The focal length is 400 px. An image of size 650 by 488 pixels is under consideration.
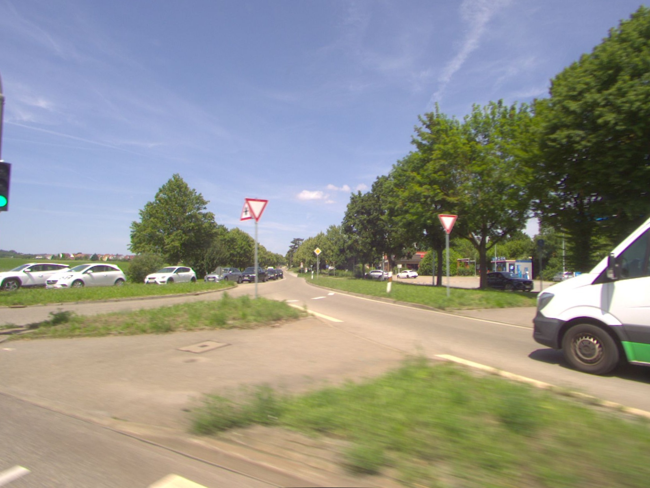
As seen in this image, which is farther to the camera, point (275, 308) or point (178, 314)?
point (275, 308)

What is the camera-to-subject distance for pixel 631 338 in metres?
5.21

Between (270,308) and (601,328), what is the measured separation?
6.43 metres

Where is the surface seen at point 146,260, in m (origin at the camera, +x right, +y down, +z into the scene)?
(-16.26, 1.45, 36.30)

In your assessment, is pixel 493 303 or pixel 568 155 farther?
pixel 568 155

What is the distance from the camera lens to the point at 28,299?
47.2ft

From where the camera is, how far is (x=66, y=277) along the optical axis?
20.4m

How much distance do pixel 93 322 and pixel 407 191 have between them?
20737 millimetres

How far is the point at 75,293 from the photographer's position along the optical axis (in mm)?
16237

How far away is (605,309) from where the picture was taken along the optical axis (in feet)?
17.9

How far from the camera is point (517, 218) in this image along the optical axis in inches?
1037

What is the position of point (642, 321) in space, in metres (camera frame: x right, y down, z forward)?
(4.09, 0.96, 5.12)

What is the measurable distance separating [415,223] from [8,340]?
21159 millimetres

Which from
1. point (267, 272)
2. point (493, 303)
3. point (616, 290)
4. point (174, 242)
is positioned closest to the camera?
point (616, 290)

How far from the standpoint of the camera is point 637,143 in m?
13.9

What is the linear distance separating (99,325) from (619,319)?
351 inches

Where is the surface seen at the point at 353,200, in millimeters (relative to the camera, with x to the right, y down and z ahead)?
(3769, -5592, 53322)

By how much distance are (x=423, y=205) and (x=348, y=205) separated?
31707mm

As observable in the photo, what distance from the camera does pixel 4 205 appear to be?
24.0ft

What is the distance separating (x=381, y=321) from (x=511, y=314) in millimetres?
5328

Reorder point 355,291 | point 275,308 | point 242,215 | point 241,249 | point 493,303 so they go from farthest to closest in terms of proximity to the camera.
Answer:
1. point 241,249
2. point 355,291
3. point 493,303
4. point 242,215
5. point 275,308

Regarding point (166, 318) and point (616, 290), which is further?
point (166, 318)

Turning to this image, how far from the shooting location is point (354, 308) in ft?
44.7
